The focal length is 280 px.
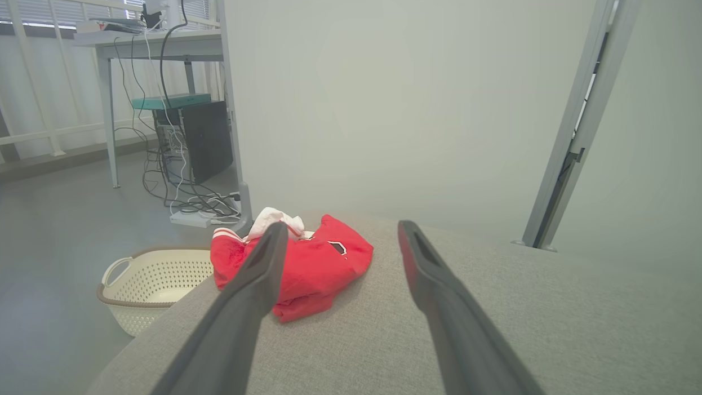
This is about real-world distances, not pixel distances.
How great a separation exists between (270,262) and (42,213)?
6.433ft

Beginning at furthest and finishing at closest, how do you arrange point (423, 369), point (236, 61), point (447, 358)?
point (236, 61) → point (423, 369) → point (447, 358)

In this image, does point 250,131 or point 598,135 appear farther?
point 250,131

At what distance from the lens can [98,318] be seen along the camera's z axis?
0.706 meters

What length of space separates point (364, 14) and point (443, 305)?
81.5 cm

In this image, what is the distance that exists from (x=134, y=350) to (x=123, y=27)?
52.59 inches

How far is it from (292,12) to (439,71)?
1.448 feet

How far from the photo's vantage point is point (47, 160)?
166.7 cm

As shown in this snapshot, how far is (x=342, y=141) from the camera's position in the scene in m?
0.867

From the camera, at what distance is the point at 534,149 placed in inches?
26.77

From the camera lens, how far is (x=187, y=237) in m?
1.193

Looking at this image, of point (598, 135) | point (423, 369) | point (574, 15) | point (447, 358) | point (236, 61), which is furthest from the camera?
point (236, 61)

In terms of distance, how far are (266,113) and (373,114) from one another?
1.234 ft

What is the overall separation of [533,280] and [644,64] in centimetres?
55.2

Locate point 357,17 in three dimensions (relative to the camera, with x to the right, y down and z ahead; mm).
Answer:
(16, -466, 726)

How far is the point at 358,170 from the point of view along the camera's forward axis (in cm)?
88.1

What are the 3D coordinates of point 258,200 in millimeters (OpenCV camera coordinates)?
(-368, 14, 1098)

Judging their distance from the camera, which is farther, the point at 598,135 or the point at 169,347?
the point at 598,135

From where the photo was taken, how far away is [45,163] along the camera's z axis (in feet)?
5.449

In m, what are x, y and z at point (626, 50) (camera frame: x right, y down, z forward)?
(0.569, -0.304, 0.559)

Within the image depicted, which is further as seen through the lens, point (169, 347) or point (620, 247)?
point (620, 247)

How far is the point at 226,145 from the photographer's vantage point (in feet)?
5.918

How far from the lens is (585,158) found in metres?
0.653
